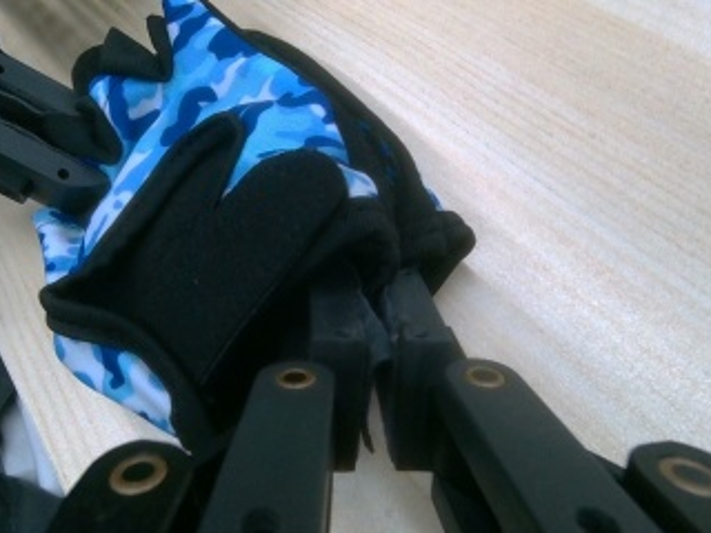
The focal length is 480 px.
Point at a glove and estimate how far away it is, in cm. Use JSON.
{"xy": [267, 189], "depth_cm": 8.8}
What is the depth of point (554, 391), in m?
0.103
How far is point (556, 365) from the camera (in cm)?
10.5
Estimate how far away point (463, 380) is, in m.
0.068
